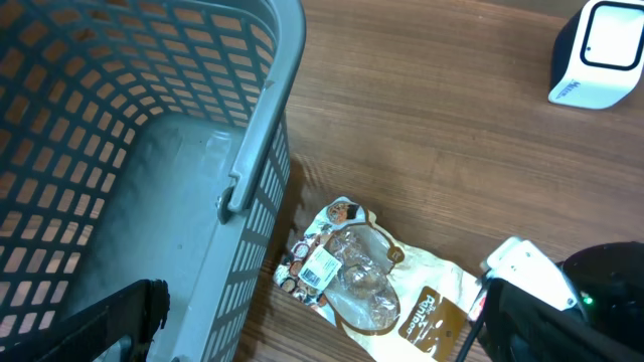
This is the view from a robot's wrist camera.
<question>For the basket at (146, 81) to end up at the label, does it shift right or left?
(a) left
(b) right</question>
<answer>b</answer>
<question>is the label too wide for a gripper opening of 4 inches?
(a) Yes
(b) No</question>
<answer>b</answer>
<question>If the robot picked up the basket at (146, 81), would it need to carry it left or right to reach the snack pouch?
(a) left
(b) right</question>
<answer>b</answer>
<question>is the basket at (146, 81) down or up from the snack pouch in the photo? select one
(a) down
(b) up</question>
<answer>b</answer>
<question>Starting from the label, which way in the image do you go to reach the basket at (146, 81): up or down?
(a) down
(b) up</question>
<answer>b</answer>
